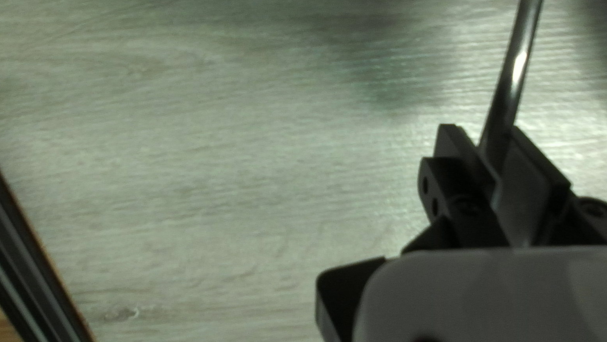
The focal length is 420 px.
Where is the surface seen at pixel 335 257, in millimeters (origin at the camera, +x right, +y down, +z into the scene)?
(17, 46, 227)

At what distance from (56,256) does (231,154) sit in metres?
0.11

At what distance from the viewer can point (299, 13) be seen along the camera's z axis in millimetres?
163

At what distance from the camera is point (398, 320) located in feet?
0.23

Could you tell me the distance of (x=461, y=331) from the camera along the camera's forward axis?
6.7 cm

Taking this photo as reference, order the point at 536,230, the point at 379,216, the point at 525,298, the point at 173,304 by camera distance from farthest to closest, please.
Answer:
1. the point at 173,304
2. the point at 379,216
3. the point at 536,230
4. the point at 525,298

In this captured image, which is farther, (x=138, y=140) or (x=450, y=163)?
(x=138, y=140)

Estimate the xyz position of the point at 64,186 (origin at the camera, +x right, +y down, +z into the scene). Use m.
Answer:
(-0.114, 0.007, 0.203)

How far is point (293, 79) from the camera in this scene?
0.18 meters

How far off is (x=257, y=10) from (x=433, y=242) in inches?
4.33

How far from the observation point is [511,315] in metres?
0.07

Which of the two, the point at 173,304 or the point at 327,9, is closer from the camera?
the point at 327,9

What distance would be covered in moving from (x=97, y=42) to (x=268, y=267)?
136mm

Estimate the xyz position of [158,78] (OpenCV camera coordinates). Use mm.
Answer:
(-61, -39, 176)

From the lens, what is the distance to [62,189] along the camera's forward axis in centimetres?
20.4

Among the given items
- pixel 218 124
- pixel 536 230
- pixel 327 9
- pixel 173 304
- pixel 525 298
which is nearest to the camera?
pixel 525 298

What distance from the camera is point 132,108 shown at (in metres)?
0.18

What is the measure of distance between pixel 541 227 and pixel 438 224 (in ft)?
0.11

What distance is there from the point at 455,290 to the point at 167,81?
0.14m

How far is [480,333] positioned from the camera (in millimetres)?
67

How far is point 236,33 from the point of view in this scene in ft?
0.55

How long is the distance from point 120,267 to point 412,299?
0.20m

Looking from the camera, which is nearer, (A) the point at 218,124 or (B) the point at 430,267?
(B) the point at 430,267
